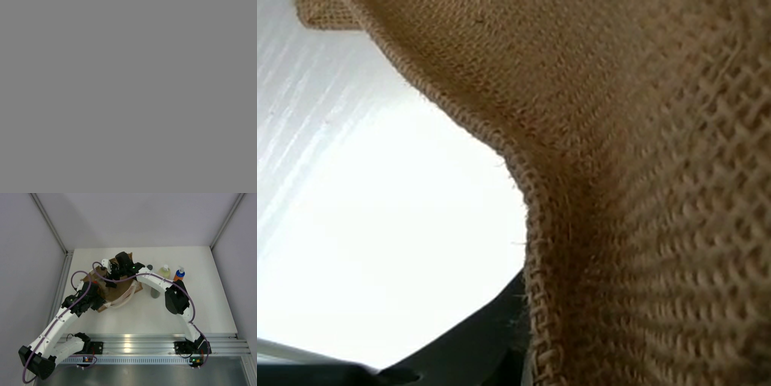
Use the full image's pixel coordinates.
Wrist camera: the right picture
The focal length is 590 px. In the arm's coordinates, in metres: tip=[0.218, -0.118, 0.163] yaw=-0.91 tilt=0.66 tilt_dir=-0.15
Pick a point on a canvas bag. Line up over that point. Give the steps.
Canvas bag: at (701, 97)
Where the gripper would land: (432, 111)
Gap right in the image: about -0.012 m (measured parallel to the ground, though from here the point appears right of the landing spot)
Gap up in the image: about 0.058 m
Image right, in the arm's axes = (cos(yaw), sin(yaw)) = (cos(-0.91), sin(-0.91)) = (0.614, -0.790)
Image up, in the arm's axes = (-sin(yaw), cos(yaw)) = (0.790, 0.614)
Move = gap right * image right + gap up * image up = -0.012 * (0.614, -0.790) + 0.058 * (0.790, 0.614) = (0.038, 0.045) m
Goal = tip + move = (0.218, -0.118) + (0.038, 0.045) = (0.256, -0.073) m
Distance to move = sqrt(0.038^2 + 0.045^2) = 0.059 m
Lined up before moving (within 0.02 m)? 0.059 >= 0.02, so no
